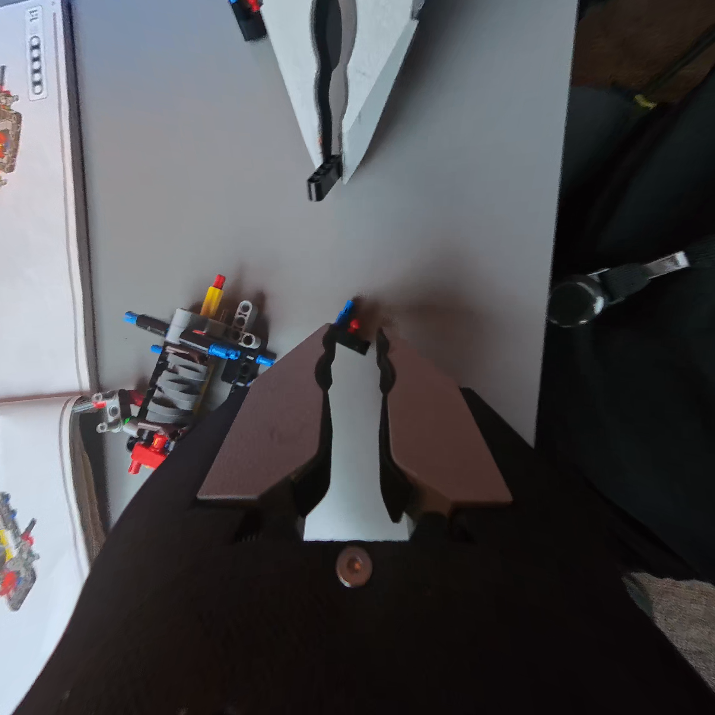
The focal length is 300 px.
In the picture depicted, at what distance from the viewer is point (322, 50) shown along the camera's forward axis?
5.00 inches

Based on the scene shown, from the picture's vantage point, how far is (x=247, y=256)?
0.585ft

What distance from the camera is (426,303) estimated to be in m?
0.165

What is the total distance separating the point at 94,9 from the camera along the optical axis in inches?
7.67

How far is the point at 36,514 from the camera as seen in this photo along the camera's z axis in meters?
0.177

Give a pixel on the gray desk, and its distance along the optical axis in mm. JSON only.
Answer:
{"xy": [425, 232], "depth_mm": 166}

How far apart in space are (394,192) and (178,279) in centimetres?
13.8

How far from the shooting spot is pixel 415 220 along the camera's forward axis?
0.167 metres

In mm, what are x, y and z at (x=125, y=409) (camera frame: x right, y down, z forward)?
(-132, 29, 170)

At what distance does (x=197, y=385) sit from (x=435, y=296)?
5.35 inches

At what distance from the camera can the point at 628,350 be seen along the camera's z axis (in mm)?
157

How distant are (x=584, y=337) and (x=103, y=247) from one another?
30.0 centimetres

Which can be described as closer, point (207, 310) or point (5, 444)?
point (207, 310)

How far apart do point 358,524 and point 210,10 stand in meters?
0.319

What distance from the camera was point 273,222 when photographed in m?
0.177

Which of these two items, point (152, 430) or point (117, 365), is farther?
point (117, 365)

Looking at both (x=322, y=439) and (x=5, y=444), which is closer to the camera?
(x=322, y=439)

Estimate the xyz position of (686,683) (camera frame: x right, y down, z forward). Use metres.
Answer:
(0.255, 0.253, 0.233)
